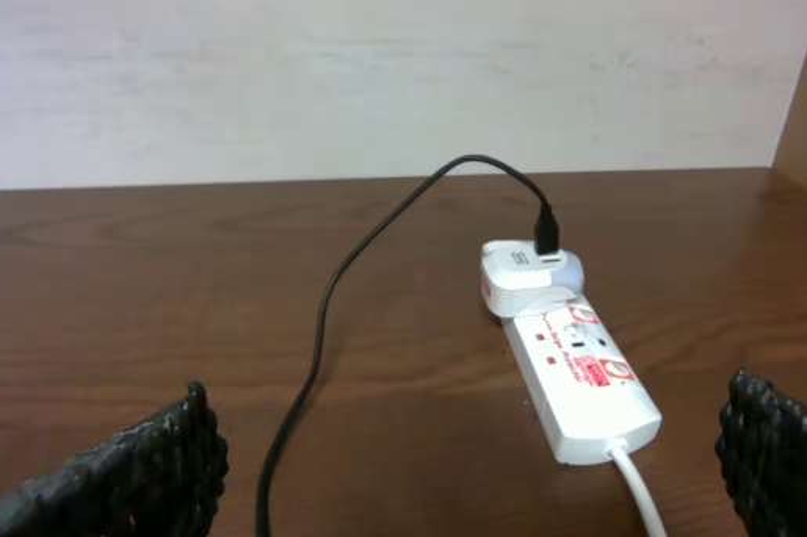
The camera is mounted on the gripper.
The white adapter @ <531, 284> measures 47 millimeters across.
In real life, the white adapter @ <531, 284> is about 69 millimeters long.
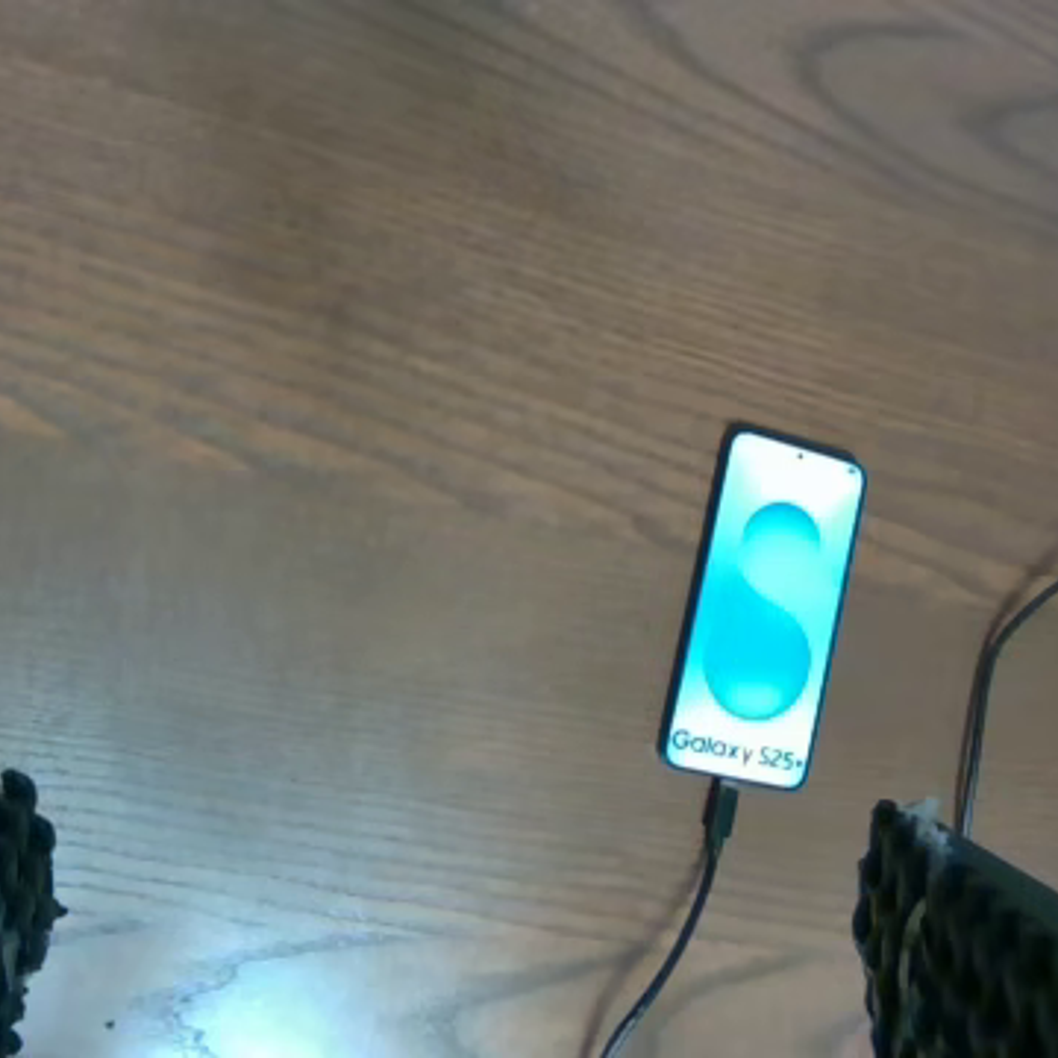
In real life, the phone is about 159 millimeters long.
